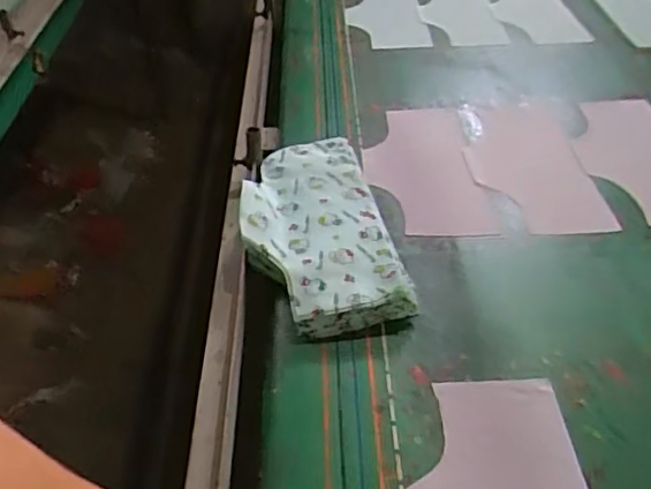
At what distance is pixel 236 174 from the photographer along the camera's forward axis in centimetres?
89.0

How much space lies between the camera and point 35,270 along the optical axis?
2062 mm

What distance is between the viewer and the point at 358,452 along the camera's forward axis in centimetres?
57.7

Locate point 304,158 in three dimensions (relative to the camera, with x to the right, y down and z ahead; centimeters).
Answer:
(-2.8, -11.8, 88.9)

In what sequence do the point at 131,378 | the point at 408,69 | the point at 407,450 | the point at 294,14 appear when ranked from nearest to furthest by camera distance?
1. the point at 407,450
2. the point at 408,69
3. the point at 294,14
4. the point at 131,378

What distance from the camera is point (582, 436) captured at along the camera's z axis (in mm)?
587

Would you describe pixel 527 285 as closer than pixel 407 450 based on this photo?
No

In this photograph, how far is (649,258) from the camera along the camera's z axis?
0.744 m

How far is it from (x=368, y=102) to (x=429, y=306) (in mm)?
437

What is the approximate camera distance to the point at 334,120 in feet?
3.448

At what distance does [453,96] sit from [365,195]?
0.304 m

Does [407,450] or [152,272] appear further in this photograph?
[152,272]

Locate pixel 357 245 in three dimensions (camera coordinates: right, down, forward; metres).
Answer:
(0.037, 0.001, 0.745)

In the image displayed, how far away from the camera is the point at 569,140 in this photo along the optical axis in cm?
93.3

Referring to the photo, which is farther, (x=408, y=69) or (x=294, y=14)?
(x=294, y=14)

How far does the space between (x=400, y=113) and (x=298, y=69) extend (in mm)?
304

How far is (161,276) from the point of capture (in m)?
2.144

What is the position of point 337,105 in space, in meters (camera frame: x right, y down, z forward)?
(0.019, -0.231, 1.078)

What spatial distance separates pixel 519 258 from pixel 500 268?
27 millimetres

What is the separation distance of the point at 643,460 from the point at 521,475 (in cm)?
10.8

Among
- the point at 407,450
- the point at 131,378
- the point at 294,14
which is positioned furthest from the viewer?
the point at 131,378

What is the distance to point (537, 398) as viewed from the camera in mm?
606

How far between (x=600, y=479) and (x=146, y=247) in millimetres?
1871
